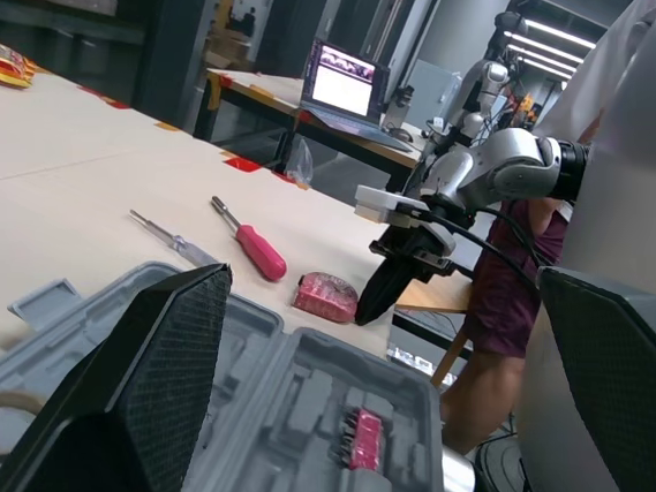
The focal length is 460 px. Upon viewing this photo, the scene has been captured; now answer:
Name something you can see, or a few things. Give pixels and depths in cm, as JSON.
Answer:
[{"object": "person", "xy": [490, 309], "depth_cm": 97.1}]

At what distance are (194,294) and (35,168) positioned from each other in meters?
0.47

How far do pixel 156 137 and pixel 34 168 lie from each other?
0.789 ft

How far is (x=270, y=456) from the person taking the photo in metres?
0.25

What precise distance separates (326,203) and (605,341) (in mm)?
643

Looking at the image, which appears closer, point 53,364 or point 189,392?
point 189,392

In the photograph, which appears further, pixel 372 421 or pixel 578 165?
pixel 578 165

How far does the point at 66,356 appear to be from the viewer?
0.26m

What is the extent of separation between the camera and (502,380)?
3.296 ft

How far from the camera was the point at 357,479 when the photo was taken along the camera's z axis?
250 mm

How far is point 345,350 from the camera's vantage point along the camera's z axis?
34.9cm

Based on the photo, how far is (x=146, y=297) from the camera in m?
0.08

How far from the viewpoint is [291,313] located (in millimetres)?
399

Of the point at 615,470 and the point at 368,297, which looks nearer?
the point at 615,470

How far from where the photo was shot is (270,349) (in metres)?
0.32

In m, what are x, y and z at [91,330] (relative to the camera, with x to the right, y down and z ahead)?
(-0.144, 0.052, 0.282)

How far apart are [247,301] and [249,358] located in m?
0.06

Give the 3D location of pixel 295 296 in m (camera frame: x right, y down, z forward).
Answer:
(-0.028, 0.048, 0.425)
